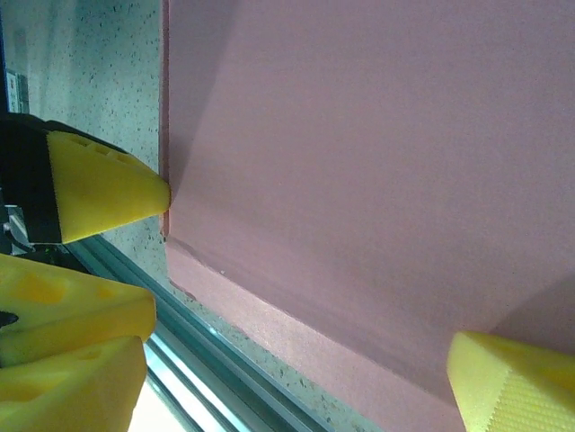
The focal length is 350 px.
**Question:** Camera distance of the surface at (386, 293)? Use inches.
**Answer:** ~4.4 in

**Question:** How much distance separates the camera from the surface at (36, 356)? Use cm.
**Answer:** ~7.4 cm

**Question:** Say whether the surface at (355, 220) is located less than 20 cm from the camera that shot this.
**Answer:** Yes

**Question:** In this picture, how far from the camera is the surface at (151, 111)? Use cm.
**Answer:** ~24.0 cm

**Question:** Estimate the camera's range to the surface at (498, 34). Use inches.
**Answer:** ~3.2 in

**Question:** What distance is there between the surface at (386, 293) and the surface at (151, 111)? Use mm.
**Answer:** ~205 mm

